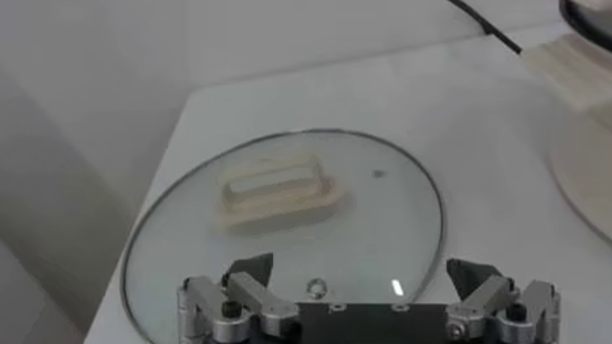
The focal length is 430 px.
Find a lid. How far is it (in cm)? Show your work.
Location: (323, 198)
Endpoints: (123, 275), (438, 192)
Size in pixels = √((438 − 123)² + (275 − 192)²) = 326 px
Real size ≈ 28.1 cm
Distance = focal length × real size ÷ size in pixels = 430 × 28.1 ÷ 326 = 37.1 cm
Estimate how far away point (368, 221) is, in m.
0.373
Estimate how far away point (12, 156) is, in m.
0.672
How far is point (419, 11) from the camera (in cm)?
61.8
